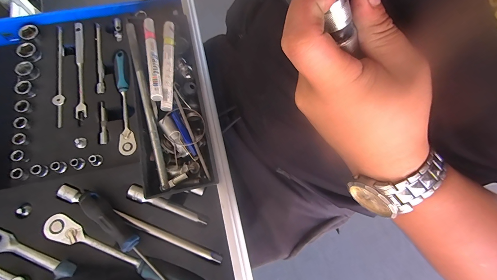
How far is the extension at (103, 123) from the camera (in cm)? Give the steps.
Opposite edges: (103, 102), (103, 144)
True span parallel to the image plane: about 6.7 cm
Apparent span = 144 - 102 = 42 px
Focal length: about 240 px
Distance = focal length * true span / apparent span = 240 * 6.7 / 42 = 38.3 cm
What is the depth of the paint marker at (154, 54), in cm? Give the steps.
Opposite edges: (148, 17), (157, 101)
True span parallel to the image plane: about 12.0 cm
Apparent span = sqrt((157 - 148)^2 + (101 - 17)^2) = 84 px
Distance = focal length * true span / apparent span = 240 * 12.0 / 84 = 34.3 cm
